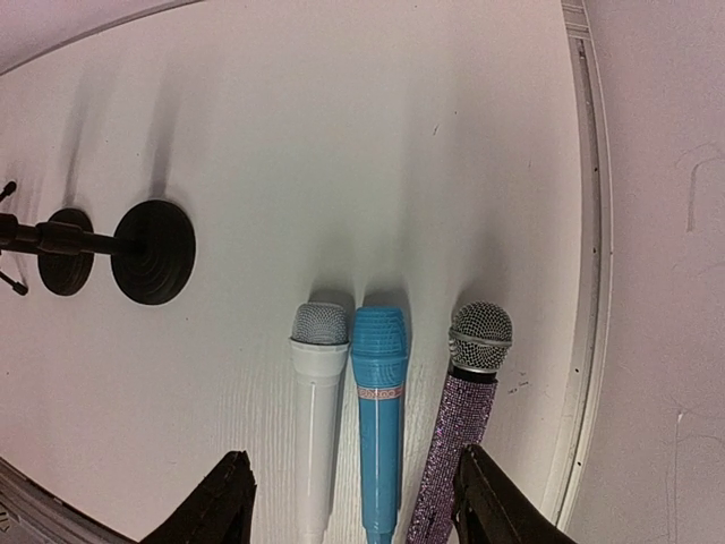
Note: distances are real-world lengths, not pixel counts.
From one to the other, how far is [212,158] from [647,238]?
1.343 feet

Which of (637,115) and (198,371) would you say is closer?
(637,115)

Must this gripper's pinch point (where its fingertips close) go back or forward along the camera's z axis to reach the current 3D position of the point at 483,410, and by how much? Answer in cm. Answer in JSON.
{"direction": "forward", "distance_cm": 18.2}

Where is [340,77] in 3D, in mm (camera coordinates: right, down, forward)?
(-14, -192, 351)

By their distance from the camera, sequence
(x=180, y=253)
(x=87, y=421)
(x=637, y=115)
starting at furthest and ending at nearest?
(x=87, y=421), (x=180, y=253), (x=637, y=115)

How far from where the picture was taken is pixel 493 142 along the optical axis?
0.323 m

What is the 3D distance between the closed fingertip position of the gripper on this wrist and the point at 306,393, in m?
0.216

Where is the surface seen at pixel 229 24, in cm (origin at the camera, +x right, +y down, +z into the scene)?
(-14.8, -29.3, 38.0)

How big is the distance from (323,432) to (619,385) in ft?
0.850

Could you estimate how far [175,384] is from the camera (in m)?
0.364

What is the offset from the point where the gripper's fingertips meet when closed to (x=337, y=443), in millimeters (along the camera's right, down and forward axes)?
(-15, 103, 238)

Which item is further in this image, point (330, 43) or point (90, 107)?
point (90, 107)

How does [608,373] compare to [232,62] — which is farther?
[232,62]

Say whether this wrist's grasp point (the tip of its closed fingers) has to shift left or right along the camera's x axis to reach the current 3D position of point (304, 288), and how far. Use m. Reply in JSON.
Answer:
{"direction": "left", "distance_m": 0.044}

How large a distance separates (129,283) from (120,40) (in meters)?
0.356

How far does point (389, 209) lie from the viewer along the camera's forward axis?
336 millimetres

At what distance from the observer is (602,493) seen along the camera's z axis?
10.22 inches

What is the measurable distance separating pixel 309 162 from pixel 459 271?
0.167m

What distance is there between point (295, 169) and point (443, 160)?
0.447 feet

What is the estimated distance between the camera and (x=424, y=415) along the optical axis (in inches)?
12.62

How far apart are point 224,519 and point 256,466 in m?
0.312

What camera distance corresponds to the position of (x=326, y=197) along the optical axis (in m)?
0.346

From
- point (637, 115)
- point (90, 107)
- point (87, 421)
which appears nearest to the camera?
point (637, 115)

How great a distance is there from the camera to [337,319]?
11.84 inches

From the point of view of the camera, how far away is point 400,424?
30.3 centimetres

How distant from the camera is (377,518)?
0.294 metres

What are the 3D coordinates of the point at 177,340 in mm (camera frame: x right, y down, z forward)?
(-180, 69, 365)
